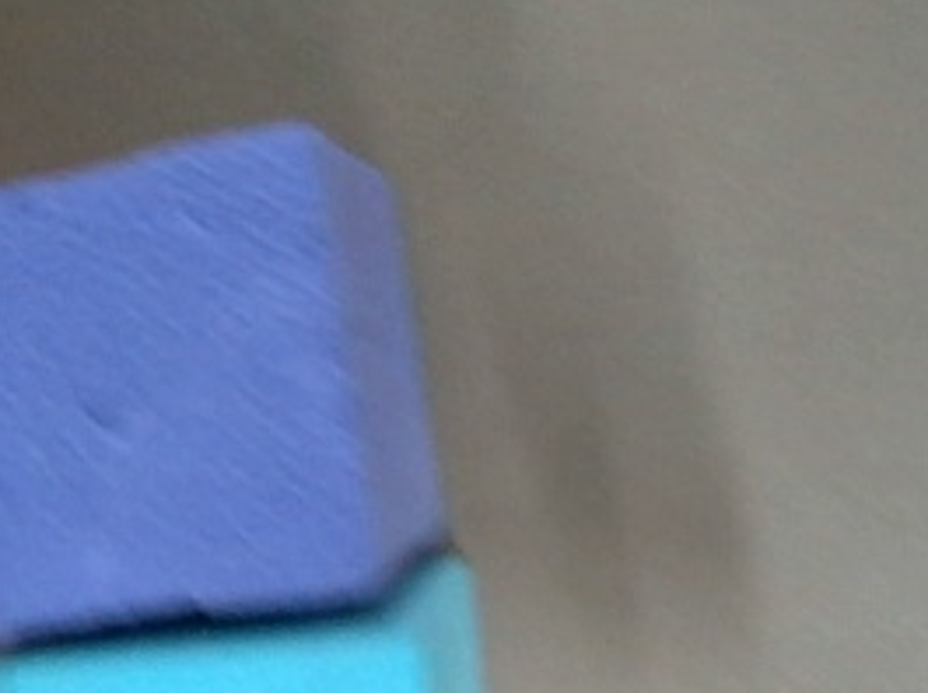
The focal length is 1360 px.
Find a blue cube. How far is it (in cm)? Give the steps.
Location: (148, 358)
Edge pixels: (117, 163), (187, 617)
Size in pixels = √((187 − 117)² + (617 − 163)²) = 459 px
Physical size ≈ 5.6 cm
Distance from the camera = focal length × physical size ÷ size in pixels = 1360 × 5.6 ÷ 459 = 16.6 cm
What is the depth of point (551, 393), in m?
0.221
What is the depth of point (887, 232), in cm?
21.7
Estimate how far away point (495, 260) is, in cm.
22.2
